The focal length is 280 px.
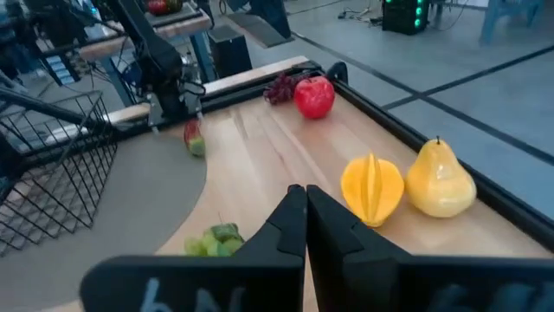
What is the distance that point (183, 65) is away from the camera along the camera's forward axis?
2.068ft

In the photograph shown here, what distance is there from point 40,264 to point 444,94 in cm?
265.1

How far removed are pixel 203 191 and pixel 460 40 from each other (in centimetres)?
373.1

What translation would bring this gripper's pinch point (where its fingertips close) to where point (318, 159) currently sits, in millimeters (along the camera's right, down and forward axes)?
(58, -13, 358)

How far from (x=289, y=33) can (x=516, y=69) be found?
2906 mm

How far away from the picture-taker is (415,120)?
2072mm

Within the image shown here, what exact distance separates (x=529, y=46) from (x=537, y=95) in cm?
107.7

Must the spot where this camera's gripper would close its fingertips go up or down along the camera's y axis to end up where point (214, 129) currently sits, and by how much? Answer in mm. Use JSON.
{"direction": "up", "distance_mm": 76}

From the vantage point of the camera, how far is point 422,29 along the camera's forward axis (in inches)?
140.09

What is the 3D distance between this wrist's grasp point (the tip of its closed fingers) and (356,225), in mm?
38

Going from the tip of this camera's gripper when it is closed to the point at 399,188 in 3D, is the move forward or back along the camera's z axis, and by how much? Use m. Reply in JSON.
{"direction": "forward", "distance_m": 0.224}

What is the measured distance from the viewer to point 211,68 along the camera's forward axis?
227.2 cm

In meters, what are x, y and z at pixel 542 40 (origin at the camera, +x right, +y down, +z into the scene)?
(2.678, -1.164, 2.786)

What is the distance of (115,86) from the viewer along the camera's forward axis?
1827mm

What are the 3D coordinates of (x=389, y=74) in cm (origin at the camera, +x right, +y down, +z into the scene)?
(111.7, -80.7, 274.4)

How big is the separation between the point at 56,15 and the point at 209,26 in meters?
1.028

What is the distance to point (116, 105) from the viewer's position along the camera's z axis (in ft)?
6.782

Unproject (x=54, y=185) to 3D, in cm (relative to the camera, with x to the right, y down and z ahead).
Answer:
(-44.3, 6.0, 54.7)

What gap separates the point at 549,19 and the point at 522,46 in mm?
892

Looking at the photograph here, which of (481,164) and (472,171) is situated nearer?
(472,171)

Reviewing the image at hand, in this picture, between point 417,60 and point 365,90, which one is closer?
point 365,90

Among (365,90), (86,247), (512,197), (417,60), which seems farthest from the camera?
(417,60)

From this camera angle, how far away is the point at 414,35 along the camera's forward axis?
346.9 centimetres

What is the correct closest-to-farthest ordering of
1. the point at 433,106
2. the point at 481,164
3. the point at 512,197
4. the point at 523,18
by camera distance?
1. the point at 512,197
2. the point at 481,164
3. the point at 433,106
4. the point at 523,18

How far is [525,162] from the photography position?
5.129ft

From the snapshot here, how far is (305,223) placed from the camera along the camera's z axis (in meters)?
0.080

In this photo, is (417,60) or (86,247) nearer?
(86,247)
